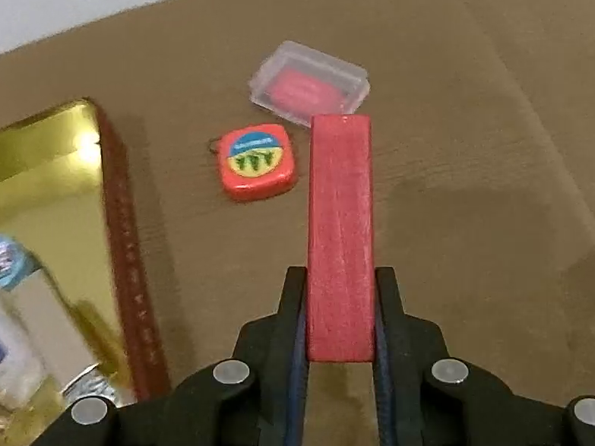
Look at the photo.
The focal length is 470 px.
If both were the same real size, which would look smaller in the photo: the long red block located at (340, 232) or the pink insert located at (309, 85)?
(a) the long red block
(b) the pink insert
(b) the pink insert
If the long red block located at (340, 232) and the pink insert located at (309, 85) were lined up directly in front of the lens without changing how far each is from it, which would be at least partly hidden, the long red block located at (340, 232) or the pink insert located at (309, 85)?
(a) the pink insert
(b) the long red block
(a) the pink insert
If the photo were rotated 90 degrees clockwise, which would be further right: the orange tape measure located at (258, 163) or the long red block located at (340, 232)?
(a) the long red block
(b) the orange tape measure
(b) the orange tape measure
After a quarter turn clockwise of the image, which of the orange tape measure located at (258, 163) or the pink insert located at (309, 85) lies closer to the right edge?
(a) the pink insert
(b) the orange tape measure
(a) the pink insert
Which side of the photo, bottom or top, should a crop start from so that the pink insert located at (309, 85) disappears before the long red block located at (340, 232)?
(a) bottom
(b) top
(b) top
